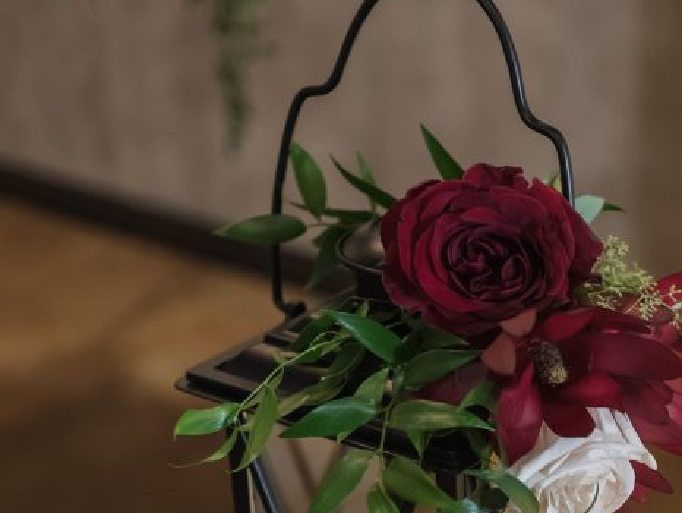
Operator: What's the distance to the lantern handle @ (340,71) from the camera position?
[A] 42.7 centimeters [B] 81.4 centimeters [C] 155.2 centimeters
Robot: B
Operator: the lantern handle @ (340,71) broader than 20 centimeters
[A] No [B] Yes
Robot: A
